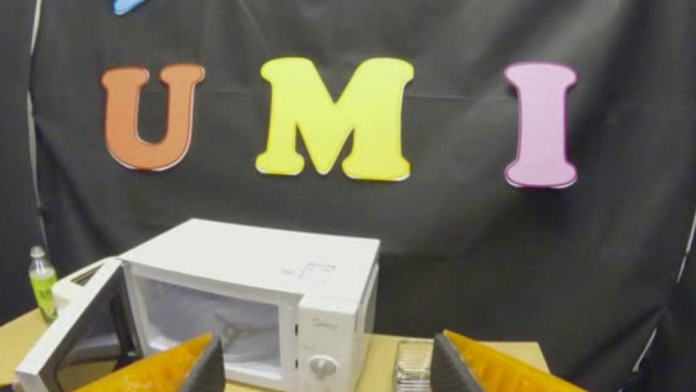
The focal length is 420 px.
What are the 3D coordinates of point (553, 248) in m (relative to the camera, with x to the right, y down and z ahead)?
(0.472, 0.137, 0.837)

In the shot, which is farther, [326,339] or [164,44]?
[164,44]

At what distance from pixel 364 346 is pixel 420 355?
10.6cm

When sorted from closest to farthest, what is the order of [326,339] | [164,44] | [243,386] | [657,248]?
[326,339], [243,386], [657,248], [164,44]

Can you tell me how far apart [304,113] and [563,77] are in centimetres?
58.9

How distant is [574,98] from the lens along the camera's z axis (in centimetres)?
75.6

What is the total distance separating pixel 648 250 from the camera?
76.1 centimetres

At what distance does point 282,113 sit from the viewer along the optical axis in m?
0.89

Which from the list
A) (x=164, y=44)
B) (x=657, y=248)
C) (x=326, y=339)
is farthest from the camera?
(x=164, y=44)

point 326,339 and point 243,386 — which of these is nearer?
point 326,339

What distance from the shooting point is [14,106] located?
82.8cm

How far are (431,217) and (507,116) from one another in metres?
0.30

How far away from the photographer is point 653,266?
0.76 metres

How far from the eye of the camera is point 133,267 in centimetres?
58.9

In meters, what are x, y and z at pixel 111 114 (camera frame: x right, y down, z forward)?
(-0.637, -0.250, 0.943)

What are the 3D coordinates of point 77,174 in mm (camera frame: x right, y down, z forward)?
(-773, -66, 974)

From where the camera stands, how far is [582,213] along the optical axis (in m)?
0.80

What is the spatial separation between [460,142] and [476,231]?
228mm

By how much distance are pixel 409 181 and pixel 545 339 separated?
1.887 ft

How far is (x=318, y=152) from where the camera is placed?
910mm

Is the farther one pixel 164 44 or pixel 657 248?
pixel 164 44

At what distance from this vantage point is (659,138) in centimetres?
70.8

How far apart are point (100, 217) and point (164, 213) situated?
223mm
